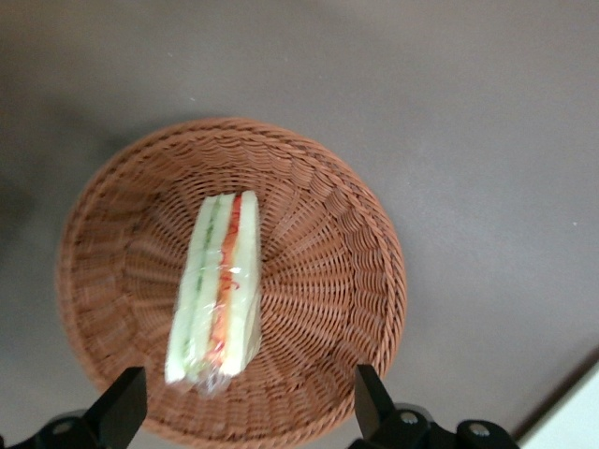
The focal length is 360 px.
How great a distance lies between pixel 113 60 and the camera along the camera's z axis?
32.3 centimetres

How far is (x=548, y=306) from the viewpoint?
350 millimetres

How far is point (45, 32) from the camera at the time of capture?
32.1 cm

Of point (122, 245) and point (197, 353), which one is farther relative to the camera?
point (122, 245)

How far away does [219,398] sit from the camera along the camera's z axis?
0.353 meters

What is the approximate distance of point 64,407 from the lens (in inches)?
15.15

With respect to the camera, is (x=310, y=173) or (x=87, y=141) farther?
(x=87, y=141)

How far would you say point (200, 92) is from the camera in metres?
0.326

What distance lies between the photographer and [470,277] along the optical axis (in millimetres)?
347

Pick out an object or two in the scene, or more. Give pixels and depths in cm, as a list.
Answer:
- wicker basket (346, 242): 33.1 cm
- sandwich (217, 287): 25.4 cm

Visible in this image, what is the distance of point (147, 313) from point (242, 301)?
14.7cm

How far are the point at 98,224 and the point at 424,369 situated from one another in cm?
33.5

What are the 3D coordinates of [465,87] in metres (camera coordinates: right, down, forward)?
(0.144, -0.125, 0.318)

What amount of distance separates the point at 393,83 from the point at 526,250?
0.200 m

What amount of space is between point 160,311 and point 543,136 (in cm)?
38.8

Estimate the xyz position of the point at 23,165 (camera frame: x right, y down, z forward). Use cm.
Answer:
(-26.4, -6.1, 34.2)

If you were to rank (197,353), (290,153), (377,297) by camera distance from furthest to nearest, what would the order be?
(377,297), (290,153), (197,353)

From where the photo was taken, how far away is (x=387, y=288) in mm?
294
